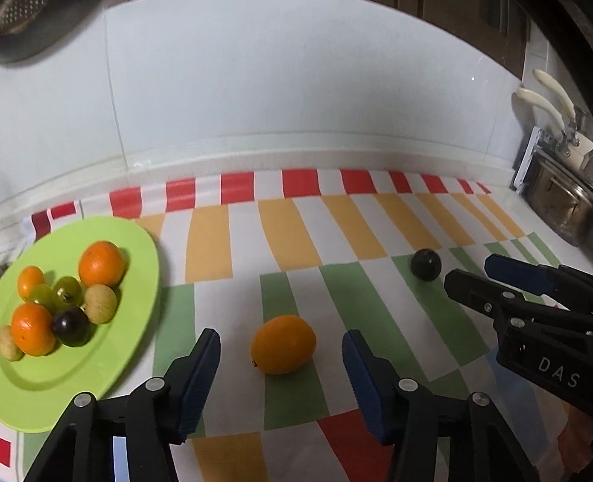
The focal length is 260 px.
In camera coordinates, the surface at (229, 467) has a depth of 9.2 cm.
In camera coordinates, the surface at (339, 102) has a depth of 28.5 cm.
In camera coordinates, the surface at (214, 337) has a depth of 10.0 cm.
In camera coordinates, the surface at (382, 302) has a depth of 18.5 cm.
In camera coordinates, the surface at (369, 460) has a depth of 9.8 cm.
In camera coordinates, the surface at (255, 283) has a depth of 19.2 cm.
